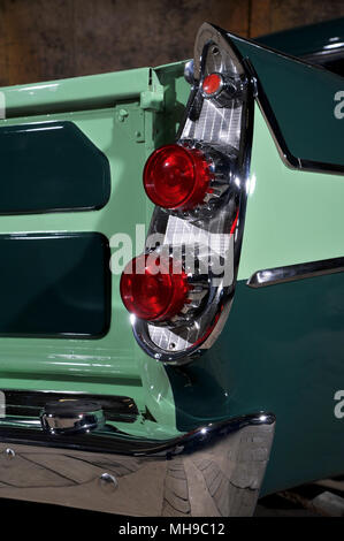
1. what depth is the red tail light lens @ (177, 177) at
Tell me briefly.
The depth of the red tail light lens @ (177, 177) is 1.25m.
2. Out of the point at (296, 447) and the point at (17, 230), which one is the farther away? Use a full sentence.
Seen from the camera, of the point at (296, 447) and the point at (17, 230) the further one is the point at (17, 230).
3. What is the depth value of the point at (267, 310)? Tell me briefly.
The scene depth at the point at (267, 310) is 1.28m.
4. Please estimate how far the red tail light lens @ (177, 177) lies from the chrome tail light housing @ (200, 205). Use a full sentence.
In the real scene, the red tail light lens @ (177, 177) and the chrome tail light housing @ (200, 205) are separated by 0.05m, point to point.
